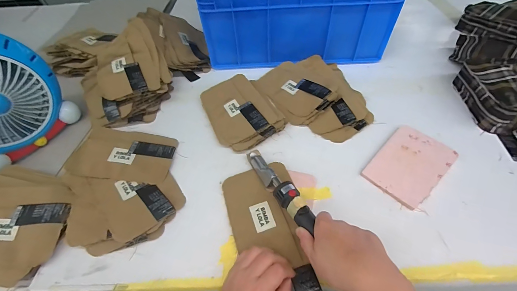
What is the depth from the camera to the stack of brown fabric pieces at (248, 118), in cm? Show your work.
Opposite edges: (221, 81), (259, 143)
Real size across the line of sight: about 17.3 cm
Size in the image = sqrt((259 - 221)^2 + (143 - 81)^2) = 73 px
Focal length: about 240 px
Distance from the camera = focal length * real size / size in the image = 240 * 17.3 / 73 = 56.9 cm
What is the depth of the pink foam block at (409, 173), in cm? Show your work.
Opposite edges: (432, 138), (388, 195)
Real size across the line of sight: about 14.1 cm
Size in the image = sqrt((432 - 388)^2 + (195 - 138)^2) = 72 px
Distance from the camera = focal length * real size / size in the image = 240 * 14.1 / 72 = 47.0 cm
